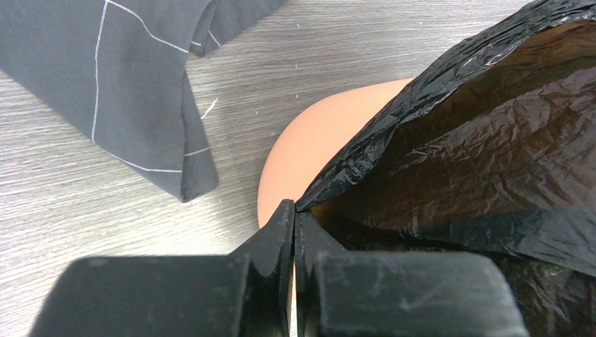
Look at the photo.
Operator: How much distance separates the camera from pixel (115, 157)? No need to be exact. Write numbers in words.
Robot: Two hundred seventeen millimetres
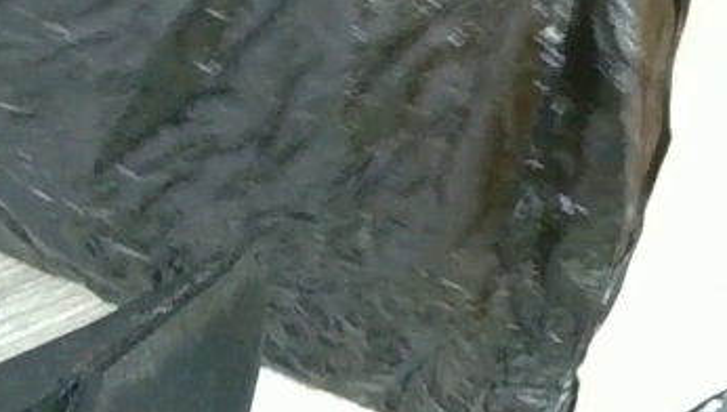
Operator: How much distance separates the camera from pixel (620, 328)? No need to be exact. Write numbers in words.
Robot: Three hundred ninety-three millimetres
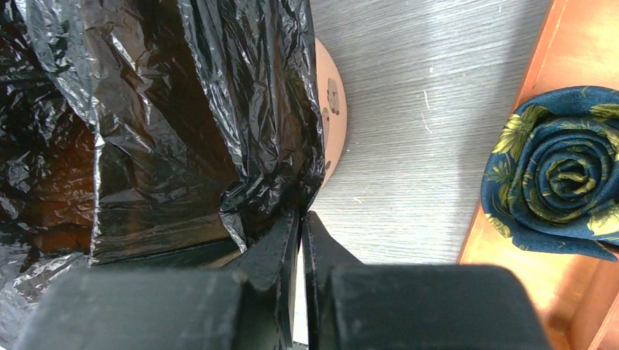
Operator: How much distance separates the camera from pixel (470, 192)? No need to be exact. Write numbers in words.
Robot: Two hundred seventy millimetres
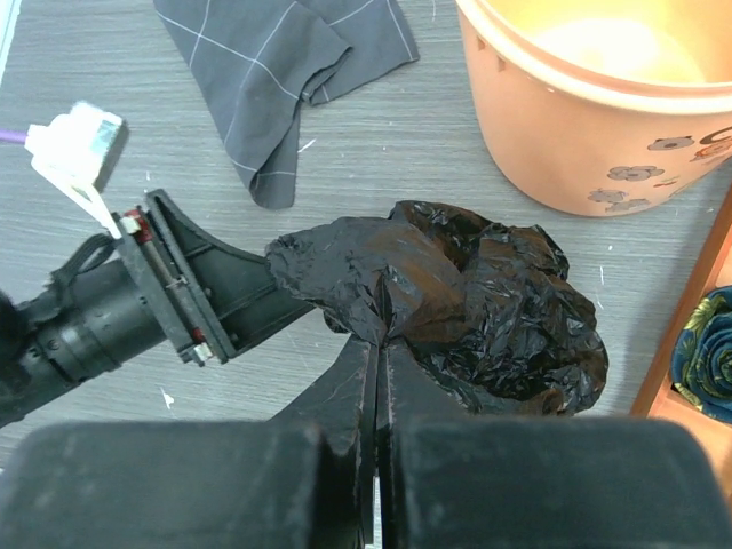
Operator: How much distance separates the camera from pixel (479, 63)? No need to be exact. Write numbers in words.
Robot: Two hundred eighty-five millimetres
